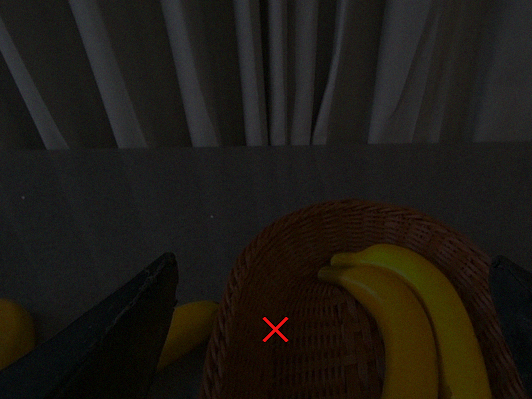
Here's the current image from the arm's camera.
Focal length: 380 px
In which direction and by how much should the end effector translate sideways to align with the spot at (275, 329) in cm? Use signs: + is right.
-3.3
